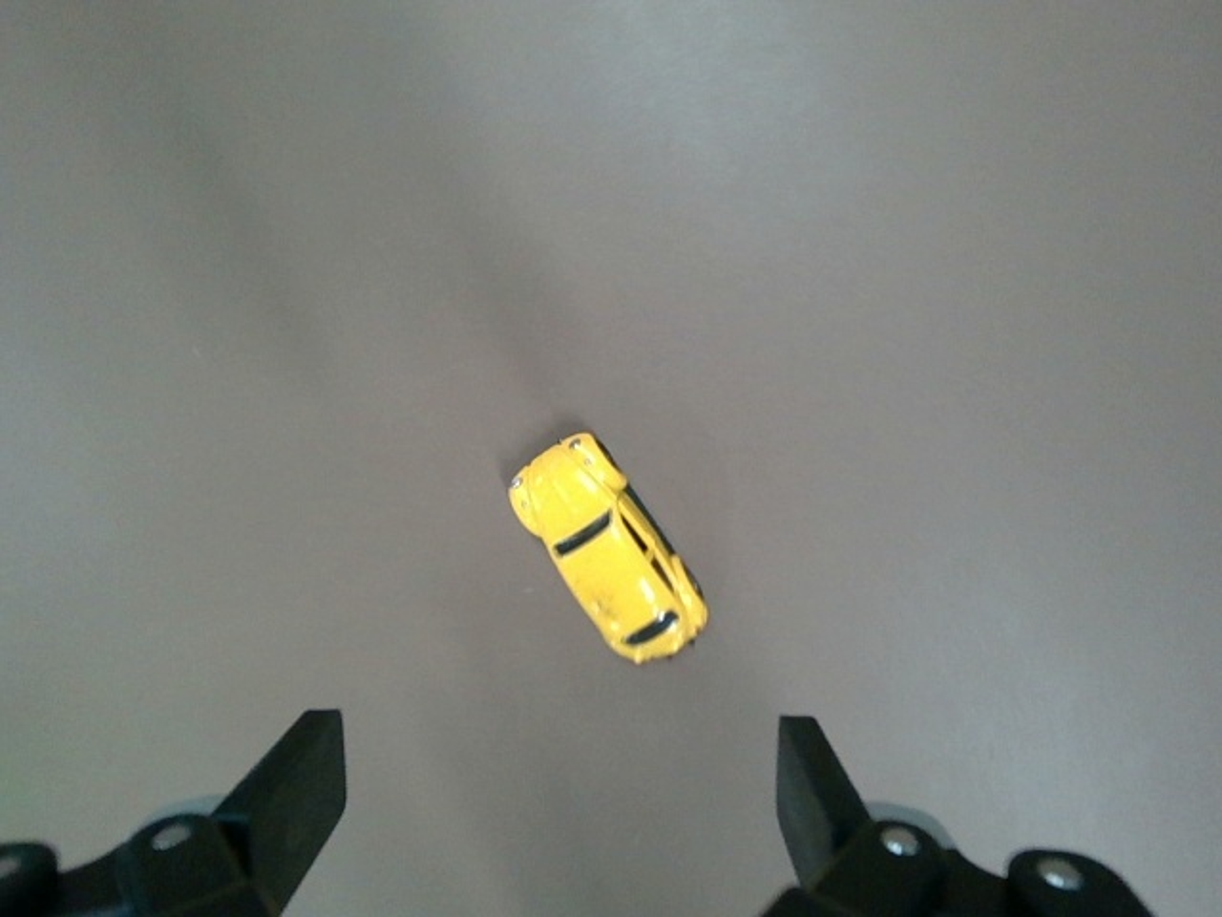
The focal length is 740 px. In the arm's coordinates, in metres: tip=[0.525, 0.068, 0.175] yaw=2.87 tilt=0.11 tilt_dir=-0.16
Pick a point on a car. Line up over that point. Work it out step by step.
Car: at (606, 547)
Where the gripper would land: (621, 563)
Gap right in the picture ≈ -0.006 m
Gap up in the picture ≈ 0.008 m
Picture right, in the arm's axes = (cos(yaw), sin(yaw)) = (cos(2.87), sin(2.87)) = (-0.963, 0.268)
Picture up, in the arm's axes = (-sin(yaw), cos(yaw)) = (-0.268, -0.963)
Move = gap right × picture right + gap up × picture up = -0.006 × (-0.963, 0.268) + 0.008 × (-0.268, -0.963) = (0.004, -0.009) m
Target = tip + move = (0.525, 0.068) + (0.004, -0.009) = (0.529, 0.059) m
Distance to move = √(0.004² + (-0.009)²) = 0.010 m
Lined up already (within 0.02 m)? 0.010 < 0.02, so yes
